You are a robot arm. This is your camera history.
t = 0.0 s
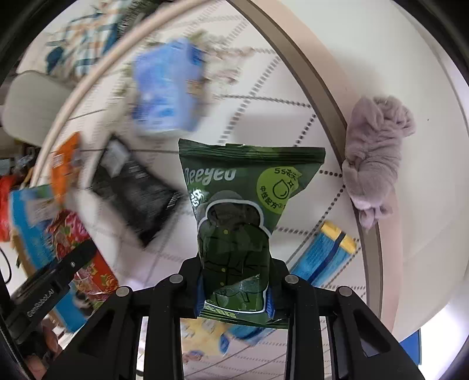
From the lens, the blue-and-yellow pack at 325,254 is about 0.12 m away.
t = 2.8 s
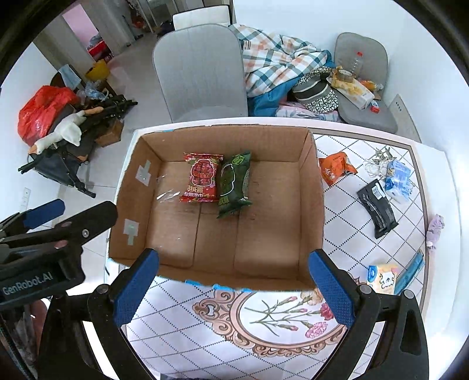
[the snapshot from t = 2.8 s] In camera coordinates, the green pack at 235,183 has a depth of 0.31 m.
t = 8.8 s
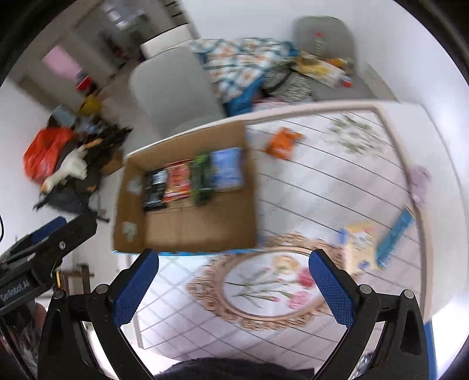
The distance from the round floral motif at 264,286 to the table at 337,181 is 0.29 m.
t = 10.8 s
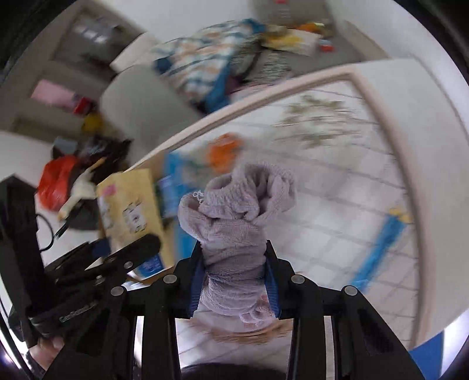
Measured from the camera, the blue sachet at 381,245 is 0.22 m away.
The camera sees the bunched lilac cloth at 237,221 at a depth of 0.09 m.
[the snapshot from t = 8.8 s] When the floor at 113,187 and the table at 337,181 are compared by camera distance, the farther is the floor.
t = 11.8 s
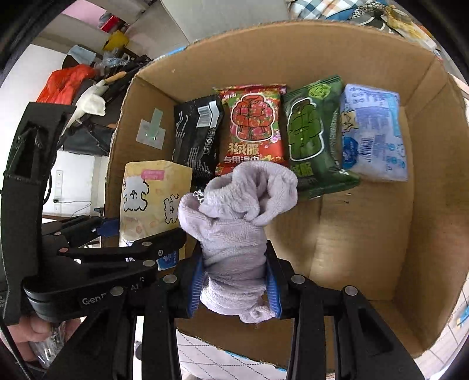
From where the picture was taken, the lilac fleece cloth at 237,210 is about 0.09 m away.
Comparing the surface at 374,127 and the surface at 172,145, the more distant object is the surface at 172,145.
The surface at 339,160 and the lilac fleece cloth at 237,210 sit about 0.14 m from each other.
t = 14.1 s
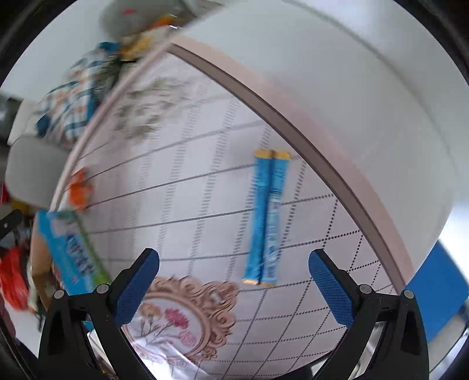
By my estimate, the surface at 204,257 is 0.25 m from the camera.
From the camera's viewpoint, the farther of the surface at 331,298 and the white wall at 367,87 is the white wall at 367,87.
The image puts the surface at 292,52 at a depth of 0.23 m.
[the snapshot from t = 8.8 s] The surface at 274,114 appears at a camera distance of 0.46 m.
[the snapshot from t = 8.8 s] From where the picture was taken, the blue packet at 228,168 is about 0.39 m away.
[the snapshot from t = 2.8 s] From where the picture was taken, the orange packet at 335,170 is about 0.32 m away.
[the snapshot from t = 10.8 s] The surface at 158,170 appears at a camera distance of 0.38 m.
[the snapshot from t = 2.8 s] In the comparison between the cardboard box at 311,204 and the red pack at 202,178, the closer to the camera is the cardboard box.
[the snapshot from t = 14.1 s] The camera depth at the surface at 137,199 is 0.27 m.
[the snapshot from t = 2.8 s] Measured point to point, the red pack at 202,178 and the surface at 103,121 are 1.79 m apart.
